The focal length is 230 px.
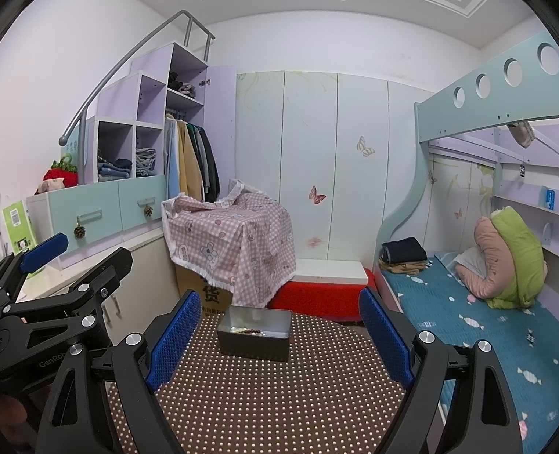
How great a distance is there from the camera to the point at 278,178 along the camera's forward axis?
1.672 meters

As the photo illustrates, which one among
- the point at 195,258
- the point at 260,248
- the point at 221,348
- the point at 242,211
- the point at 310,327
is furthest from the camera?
the point at 242,211

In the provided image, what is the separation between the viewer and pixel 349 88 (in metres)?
1.421

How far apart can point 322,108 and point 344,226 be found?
90.1 centimetres

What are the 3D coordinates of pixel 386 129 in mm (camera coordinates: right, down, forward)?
(792, -732, 1445)

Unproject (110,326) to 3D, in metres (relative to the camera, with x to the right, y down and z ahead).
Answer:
(-0.681, 0.396, 0.657)

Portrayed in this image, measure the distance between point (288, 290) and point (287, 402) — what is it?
1167 millimetres

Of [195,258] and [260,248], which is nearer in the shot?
[195,258]

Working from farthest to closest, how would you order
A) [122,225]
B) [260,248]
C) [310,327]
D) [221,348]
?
[260,248] → [122,225] → [310,327] → [221,348]

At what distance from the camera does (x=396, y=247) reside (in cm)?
143.7

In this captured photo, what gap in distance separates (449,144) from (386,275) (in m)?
1.143

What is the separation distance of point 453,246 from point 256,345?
1.886 m

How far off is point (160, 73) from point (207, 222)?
0.996 metres

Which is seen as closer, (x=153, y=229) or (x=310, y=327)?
(x=310, y=327)

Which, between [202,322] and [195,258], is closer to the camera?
[202,322]

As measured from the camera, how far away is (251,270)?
1009mm

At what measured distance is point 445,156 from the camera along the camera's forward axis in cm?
137.6

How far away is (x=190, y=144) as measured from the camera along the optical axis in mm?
1267

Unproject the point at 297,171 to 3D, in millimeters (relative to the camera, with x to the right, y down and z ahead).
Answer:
(134, -406, 1639)

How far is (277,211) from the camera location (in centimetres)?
145.7

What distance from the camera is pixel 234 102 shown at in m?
1.515

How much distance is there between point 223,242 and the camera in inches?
39.23

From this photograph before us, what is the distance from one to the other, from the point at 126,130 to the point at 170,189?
0.441m
